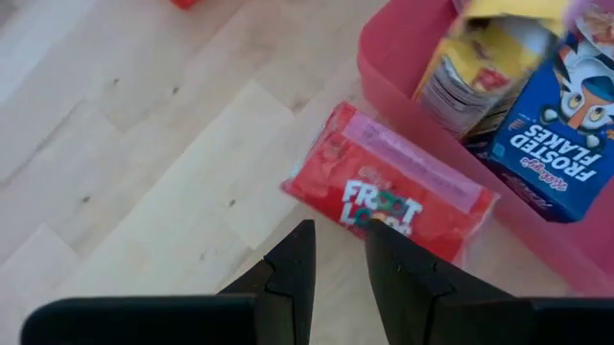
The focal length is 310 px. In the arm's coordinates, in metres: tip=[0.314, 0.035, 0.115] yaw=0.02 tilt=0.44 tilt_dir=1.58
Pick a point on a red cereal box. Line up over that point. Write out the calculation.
Red cereal box: at (367, 177)
Where the gripper would land: (337, 229)
Offset right in the picture ≈ 0.011 m
Offset up in the picture ≈ 0.018 m
Picture right, in the arm's axes = (cos(yaw), sin(yaw)) = (cos(0.02), sin(0.02)) = (1.000, 0.020)
Picture up, in the arm's axes = (-sin(yaw), cos(yaw)) = (-0.020, 1.000)
Move = offset right * picture right + offset up * picture up = 0.011 * (1.000, 0.020) + 0.018 * (-0.020, 1.000) = (0.011, 0.018) m
New position = tip + move = (0.314, 0.035) + (0.011, 0.018) = (0.325, 0.053) m
Length of the move = sqrt(0.011^2 + 0.018^2) = 0.021 m
Already lined up (within 0.02 m)? 0.021 >= 0.02, so no
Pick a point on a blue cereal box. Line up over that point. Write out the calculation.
Blue cereal box: at (542, 144)
Where the gripper would land: (337, 229)
Offset right in the picture ≈ 0.133 m
Offset up in the picture ≈ 0.045 m
Picture right, in the arm's axes = (cos(yaw), sin(yaw)) = (cos(0.02), sin(0.02)) = (1.000, 0.020)
Picture up, in the arm's axes = (-sin(yaw), cos(yaw)) = (-0.020, 1.000)
Move = offset right * picture right + offset up * picture up = 0.133 * (1.000, 0.020) + 0.045 * (-0.020, 1.000) = (0.132, 0.048) m
New position = tip + move = (0.314, 0.035) + (0.132, 0.048) = (0.446, 0.083) m
Length of the move = sqrt(0.132^2 + 0.048^2) = 0.140 m
Already lined up (within 0.02 m)? 0.140 >= 0.02, so no
